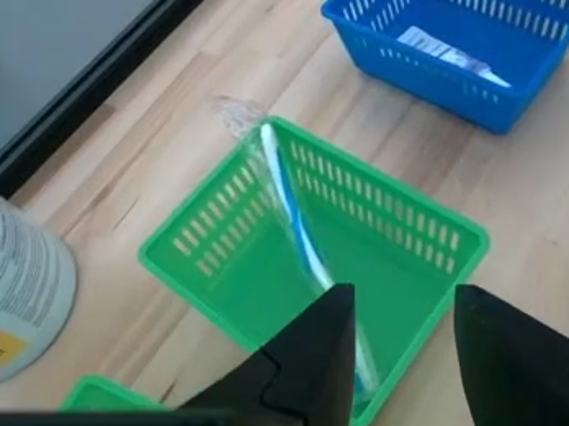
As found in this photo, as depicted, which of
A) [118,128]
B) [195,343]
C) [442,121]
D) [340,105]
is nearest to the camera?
[195,343]

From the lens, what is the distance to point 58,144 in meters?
0.427

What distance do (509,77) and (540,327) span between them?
316 mm

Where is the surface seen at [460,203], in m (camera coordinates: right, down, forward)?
(0.110, -0.006, 0.319)

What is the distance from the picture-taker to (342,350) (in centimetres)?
8.3

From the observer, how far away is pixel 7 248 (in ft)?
1.002

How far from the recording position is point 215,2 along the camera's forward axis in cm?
47.5

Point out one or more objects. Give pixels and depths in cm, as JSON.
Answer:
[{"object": "wrapped toothbrush", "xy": [295, 224], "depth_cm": 29.0}]

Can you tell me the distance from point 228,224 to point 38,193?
0.562 feet

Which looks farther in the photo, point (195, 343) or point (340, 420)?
point (195, 343)

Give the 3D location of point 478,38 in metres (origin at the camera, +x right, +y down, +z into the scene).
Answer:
(0.142, -0.129, 0.374)

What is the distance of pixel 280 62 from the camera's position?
41.8 cm

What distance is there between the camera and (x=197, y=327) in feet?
1.068

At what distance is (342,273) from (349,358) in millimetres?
226

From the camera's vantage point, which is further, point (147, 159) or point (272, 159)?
point (147, 159)

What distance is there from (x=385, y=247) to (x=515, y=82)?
0.497 feet

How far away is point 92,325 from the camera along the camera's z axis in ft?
1.131

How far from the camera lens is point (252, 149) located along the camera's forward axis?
30.2 cm
